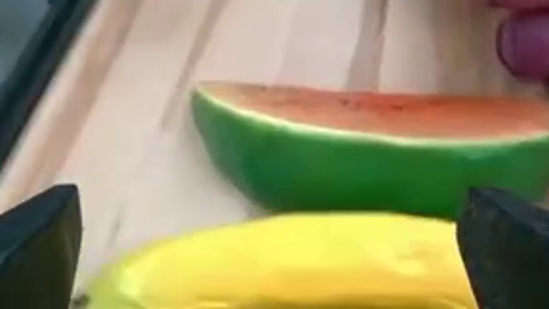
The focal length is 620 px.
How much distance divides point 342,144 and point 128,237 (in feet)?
0.279

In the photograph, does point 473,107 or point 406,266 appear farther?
point 473,107

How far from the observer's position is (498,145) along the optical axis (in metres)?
0.219

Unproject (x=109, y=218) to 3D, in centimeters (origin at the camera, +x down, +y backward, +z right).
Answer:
(2.4, -23.2, -6.3)

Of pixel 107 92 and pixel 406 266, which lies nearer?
pixel 406 266

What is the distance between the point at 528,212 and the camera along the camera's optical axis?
97 mm

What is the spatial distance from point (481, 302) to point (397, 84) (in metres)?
0.188

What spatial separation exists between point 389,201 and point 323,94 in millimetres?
54

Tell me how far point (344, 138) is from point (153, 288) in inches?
3.16

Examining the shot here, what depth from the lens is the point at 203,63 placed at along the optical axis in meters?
0.284

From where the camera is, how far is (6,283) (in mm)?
74

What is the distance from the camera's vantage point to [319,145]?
21.6cm

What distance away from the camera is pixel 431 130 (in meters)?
0.220

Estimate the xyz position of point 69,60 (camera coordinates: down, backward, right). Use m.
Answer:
(-0.044, -0.280, -0.096)

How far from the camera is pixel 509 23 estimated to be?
0.884ft

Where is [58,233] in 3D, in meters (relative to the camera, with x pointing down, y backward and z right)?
(0.012, -0.091, -0.032)

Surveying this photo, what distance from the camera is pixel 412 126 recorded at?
0.222 meters

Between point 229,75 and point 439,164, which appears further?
point 229,75

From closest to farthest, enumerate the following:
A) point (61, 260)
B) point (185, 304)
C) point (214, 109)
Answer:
point (61, 260) → point (185, 304) → point (214, 109)

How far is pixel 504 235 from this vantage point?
0.097 metres

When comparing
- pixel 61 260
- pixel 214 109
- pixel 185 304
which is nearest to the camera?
pixel 61 260

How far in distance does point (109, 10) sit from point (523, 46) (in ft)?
0.629

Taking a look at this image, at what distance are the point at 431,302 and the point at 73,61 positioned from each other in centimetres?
18.6
